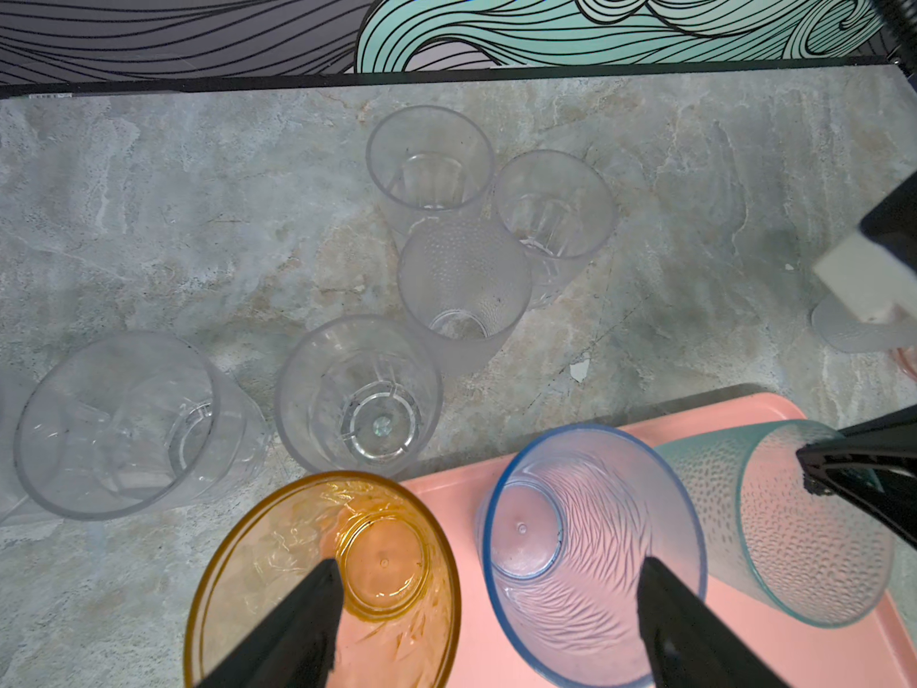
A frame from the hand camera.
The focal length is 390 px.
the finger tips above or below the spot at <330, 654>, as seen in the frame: above
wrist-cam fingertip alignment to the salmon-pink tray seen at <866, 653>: 10.4 in right; 8.3 in down
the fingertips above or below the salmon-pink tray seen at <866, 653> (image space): above
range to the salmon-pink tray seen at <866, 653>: 10.6 in
